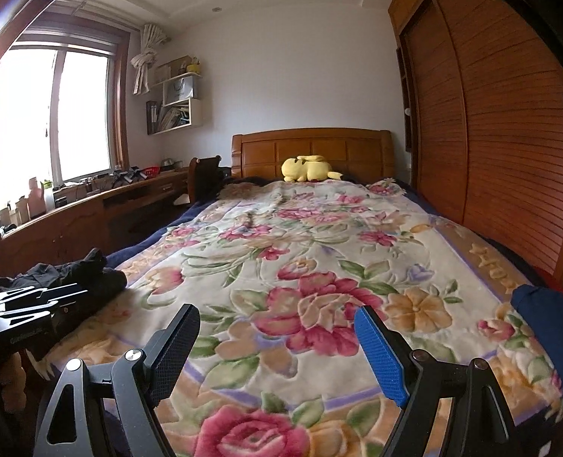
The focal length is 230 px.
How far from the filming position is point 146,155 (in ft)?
6.49

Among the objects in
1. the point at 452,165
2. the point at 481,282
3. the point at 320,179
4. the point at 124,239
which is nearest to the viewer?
the point at 481,282

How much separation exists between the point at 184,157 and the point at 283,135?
3.231ft

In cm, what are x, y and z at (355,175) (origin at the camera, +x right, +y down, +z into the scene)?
(57.9, -42.7, 178.2)

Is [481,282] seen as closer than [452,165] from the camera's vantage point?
Yes

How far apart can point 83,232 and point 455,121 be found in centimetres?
205.9

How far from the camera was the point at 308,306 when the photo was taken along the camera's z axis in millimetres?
472

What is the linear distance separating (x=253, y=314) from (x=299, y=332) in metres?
0.11

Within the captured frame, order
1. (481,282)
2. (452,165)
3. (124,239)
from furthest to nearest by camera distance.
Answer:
(124,239) > (452,165) > (481,282)

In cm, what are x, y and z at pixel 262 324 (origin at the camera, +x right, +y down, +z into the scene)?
(-3.7, 18.3, 42.8)

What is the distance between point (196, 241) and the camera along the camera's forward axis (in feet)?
2.96

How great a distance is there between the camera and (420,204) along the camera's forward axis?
3.699 ft

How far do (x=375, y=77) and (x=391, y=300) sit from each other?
1915 mm

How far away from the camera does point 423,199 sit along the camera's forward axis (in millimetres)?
1207

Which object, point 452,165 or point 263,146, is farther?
point 263,146

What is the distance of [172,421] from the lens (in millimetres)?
217

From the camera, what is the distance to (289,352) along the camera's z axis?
1.163 ft

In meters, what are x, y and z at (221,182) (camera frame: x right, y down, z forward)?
(-0.484, -0.379, 1.847)

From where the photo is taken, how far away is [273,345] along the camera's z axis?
14.69 inches

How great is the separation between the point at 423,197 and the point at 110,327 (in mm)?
1665

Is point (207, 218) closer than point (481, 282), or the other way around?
point (481, 282)

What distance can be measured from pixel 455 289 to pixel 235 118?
2.01m

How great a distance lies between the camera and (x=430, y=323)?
366mm
